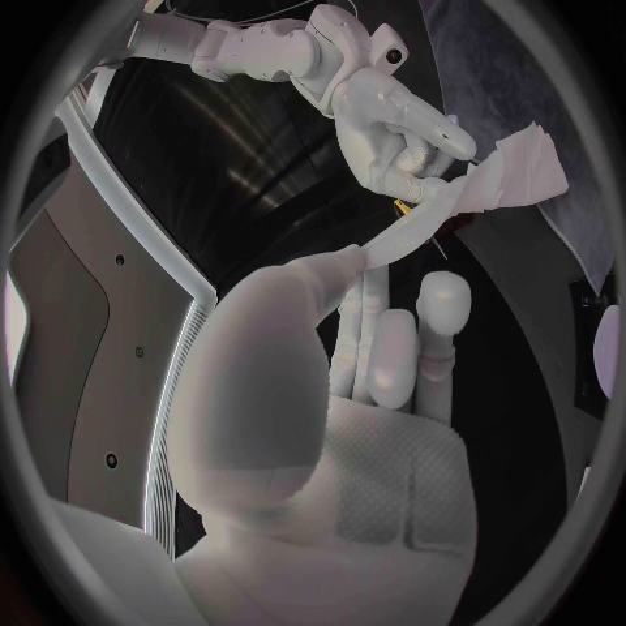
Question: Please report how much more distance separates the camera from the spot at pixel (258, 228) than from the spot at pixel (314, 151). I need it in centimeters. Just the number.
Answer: 30.5

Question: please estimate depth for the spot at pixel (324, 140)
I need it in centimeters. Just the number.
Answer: 81.5

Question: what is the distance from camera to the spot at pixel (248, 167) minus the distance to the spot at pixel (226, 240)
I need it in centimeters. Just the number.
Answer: -32.5

